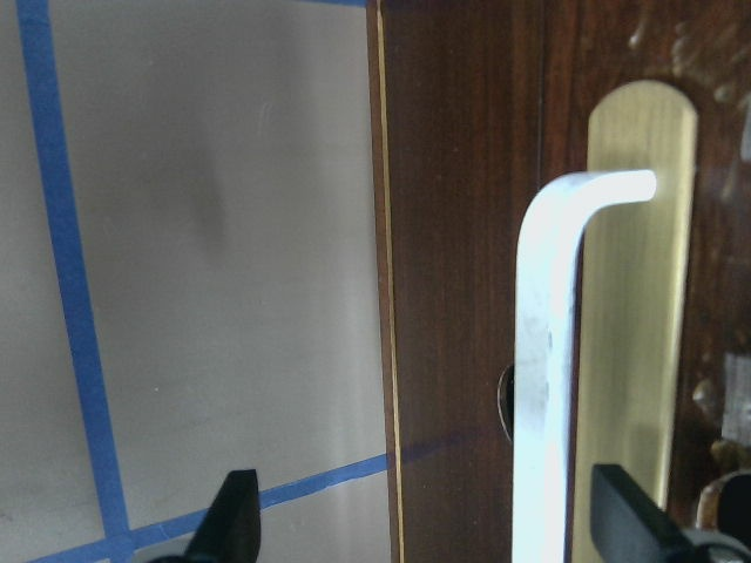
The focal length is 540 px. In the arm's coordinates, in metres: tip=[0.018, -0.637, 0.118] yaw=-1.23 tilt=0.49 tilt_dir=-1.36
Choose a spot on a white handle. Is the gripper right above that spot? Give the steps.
White handle: at (546, 353)
Where the gripper would land: (290, 364)
Offset right in the picture ≈ 0.012 m
Offset up in the picture ≈ 0.047 m
Picture right, in the arm's axes = (cos(yaw), sin(yaw)) = (cos(-1.23), sin(-1.23)) = (0.334, -0.942)
Picture up, in the arm's axes = (-sin(yaw), cos(yaw)) = (0.942, 0.334)
Move = offset right × picture right + offset up × picture up = 0.012 × (0.334, -0.942) + 0.047 × (0.942, 0.334) = (0.048, 0.004) m
Goal = tip + move = (0.018, -0.637) + (0.048, 0.004) = (0.066, -0.633) m
Distance to move = √(0.048² + 0.004²) = 0.048 m
Lined up (within 0.02 m)? 0.048 ≥ 0.02, so no
